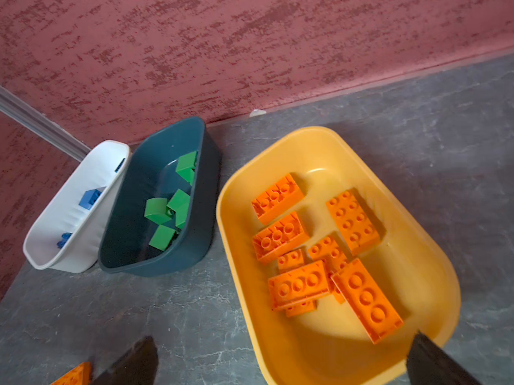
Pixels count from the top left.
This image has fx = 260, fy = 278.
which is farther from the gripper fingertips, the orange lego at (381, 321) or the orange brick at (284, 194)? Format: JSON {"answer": "orange brick"}
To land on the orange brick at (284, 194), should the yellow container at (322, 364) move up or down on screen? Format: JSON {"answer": "up"}
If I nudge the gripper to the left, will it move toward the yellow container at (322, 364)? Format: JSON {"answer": false}
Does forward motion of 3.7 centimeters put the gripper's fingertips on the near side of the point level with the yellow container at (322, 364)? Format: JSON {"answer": true}
